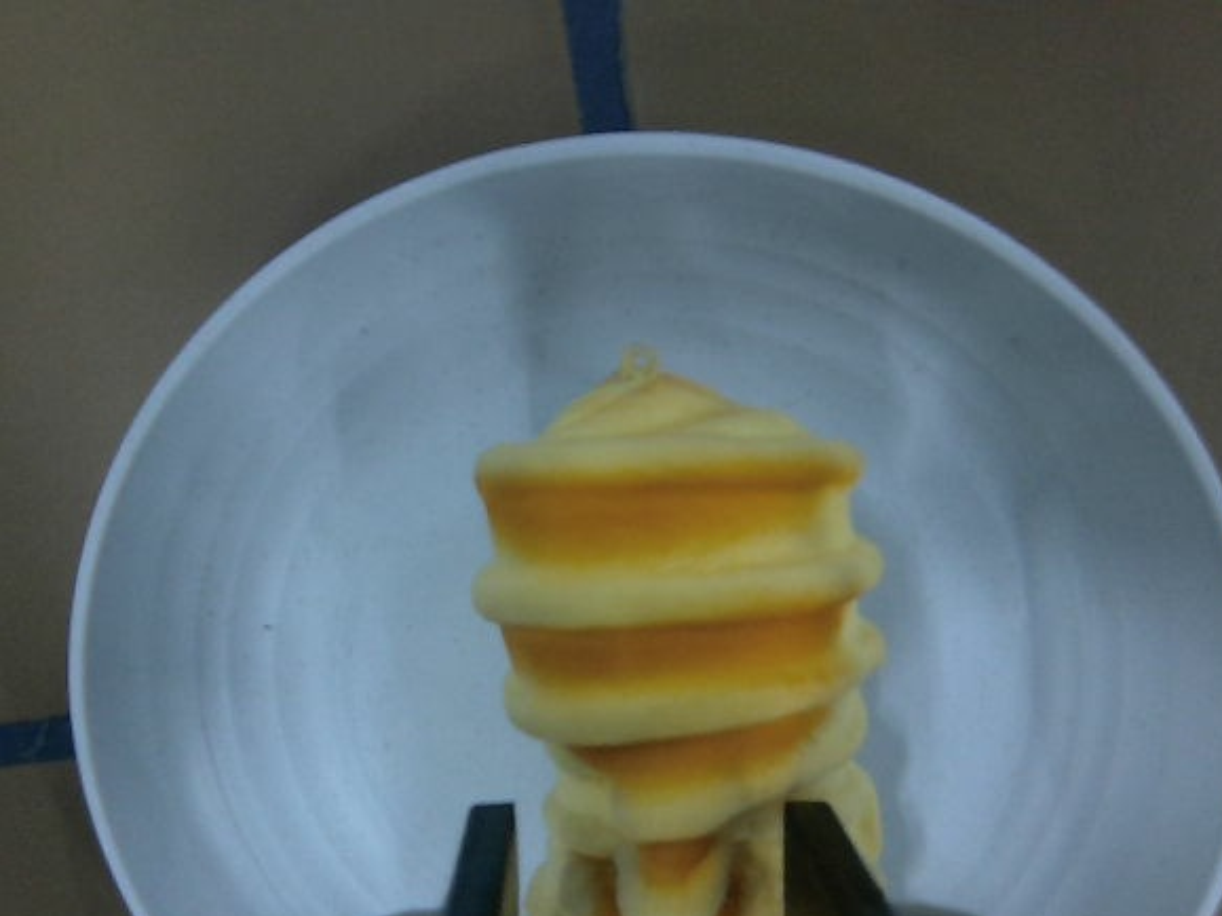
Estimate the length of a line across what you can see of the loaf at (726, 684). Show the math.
Actual size: about 5.4 cm
Edges: (505, 684), (862, 684)
Size in pixels = 862 - 505 = 357 px
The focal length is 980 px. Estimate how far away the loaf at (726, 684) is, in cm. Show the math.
Depth = focal length * actual size / size in pixels = 980 * 5.4 / 357 = 14.8 cm
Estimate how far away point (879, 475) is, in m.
0.18
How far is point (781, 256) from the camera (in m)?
0.17
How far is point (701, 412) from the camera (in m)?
0.14
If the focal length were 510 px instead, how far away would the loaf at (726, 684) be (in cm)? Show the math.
Depth = focal length * actual size / size in pixels = 510 * 5.4 / 357 = 7.7 cm
